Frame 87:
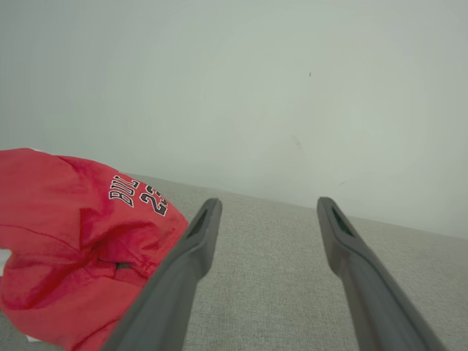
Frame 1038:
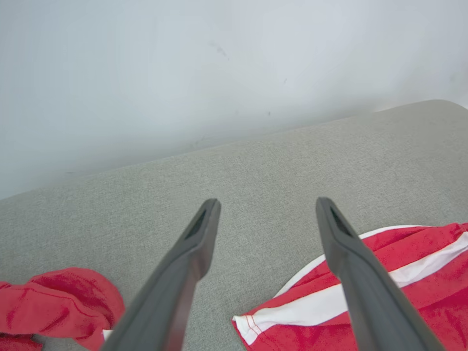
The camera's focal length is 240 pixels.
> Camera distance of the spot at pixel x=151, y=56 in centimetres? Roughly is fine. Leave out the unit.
41
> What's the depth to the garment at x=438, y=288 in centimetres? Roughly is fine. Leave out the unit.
24
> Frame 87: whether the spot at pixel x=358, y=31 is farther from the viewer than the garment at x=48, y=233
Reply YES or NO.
YES
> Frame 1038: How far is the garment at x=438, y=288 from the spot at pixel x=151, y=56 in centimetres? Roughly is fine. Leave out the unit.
52
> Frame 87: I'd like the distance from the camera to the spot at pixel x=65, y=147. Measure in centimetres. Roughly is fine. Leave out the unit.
64
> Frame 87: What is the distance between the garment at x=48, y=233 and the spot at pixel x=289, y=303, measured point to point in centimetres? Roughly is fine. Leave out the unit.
22
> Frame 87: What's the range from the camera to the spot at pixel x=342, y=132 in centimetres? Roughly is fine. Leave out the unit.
58
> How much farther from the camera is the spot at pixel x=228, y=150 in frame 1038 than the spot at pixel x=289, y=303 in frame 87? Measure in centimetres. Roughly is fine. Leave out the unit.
18
